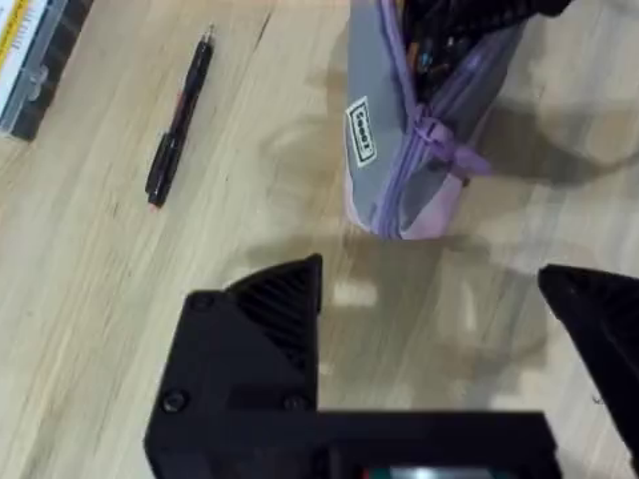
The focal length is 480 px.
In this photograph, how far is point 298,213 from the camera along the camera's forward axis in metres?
0.356

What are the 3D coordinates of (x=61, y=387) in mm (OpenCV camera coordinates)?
(-190, 109, 357)

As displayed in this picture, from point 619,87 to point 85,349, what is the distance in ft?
1.416

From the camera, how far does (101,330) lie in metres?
0.359

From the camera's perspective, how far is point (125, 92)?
0.376m

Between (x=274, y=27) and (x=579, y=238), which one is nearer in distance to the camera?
(x=579, y=238)

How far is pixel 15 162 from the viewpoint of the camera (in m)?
0.378

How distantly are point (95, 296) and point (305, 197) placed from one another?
173 millimetres

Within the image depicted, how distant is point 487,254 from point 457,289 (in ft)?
0.107

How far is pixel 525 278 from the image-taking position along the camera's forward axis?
1.109 ft

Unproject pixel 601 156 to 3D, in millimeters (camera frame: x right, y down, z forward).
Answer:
(199, -59, 343)

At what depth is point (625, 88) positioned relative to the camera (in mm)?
346

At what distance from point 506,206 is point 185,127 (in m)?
0.242

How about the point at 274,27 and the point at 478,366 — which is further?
the point at 274,27

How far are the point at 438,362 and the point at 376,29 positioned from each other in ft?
0.722

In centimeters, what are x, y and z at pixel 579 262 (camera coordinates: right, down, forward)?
(18.1, 1.6, 33.6)

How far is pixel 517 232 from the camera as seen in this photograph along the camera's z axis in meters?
0.342

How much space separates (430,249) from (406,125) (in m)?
0.108

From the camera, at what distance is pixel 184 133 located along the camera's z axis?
367 millimetres

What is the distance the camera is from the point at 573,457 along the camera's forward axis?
323 mm
